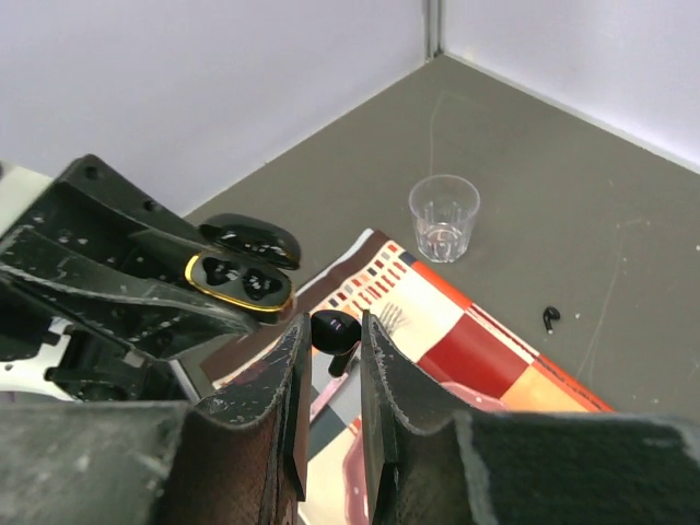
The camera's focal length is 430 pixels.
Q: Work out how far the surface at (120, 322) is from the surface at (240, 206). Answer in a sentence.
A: It's about 48.1cm.
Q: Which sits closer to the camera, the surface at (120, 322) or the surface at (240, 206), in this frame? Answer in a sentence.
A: The surface at (120, 322) is closer to the camera.
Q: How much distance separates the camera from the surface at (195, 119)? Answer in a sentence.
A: Its depth is about 66.5cm.
